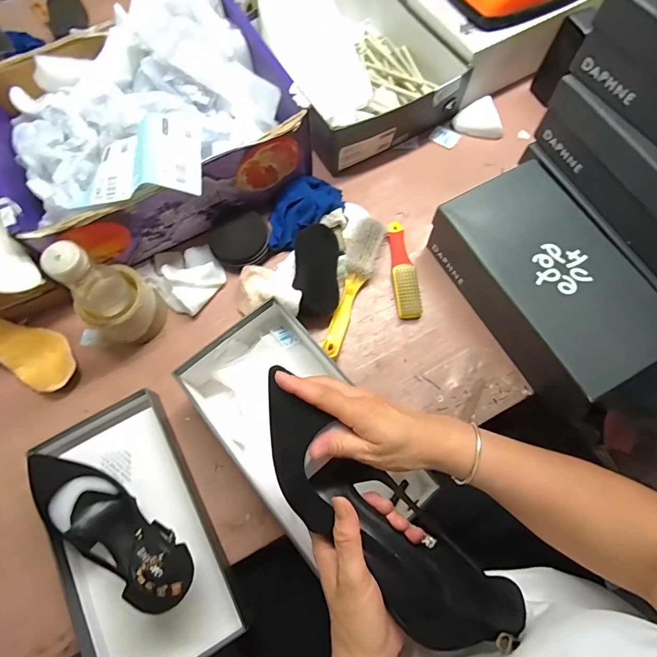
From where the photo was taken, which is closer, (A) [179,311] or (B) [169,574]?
(B) [169,574]

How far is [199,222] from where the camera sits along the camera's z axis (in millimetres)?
607

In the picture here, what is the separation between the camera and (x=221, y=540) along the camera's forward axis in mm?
494

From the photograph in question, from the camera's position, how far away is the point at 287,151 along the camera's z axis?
568mm

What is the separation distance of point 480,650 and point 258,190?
58.1cm

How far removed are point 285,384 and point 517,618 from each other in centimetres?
23.0

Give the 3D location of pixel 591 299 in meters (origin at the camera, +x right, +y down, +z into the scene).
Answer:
(0.319, -0.036, 0.494)

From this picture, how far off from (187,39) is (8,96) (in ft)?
0.966

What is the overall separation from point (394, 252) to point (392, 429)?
0.352 meters

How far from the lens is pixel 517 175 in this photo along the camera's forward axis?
0.549 meters

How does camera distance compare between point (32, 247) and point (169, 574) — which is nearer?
point (169, 574)

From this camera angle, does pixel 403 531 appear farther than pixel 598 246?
No

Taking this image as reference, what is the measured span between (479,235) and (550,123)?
0.186 meters

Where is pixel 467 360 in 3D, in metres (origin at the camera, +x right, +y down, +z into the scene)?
(0.192, 0.044, 0.561)

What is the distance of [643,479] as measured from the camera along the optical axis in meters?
0.802

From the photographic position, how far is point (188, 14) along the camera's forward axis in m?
0.550

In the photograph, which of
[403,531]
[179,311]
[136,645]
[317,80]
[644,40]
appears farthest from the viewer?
[317,80]

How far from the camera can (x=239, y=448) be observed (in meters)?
0.519

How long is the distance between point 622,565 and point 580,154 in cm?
45.9

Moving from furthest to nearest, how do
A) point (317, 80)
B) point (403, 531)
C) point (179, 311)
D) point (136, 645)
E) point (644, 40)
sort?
point (317, 80) → point (179, 311) → point (136, 645) → point (644, 40) → point (403, 531)

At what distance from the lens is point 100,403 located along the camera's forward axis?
0.551 meters

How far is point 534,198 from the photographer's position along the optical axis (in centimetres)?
54.2

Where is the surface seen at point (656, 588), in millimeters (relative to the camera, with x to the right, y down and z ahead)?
(253, 201, 317)
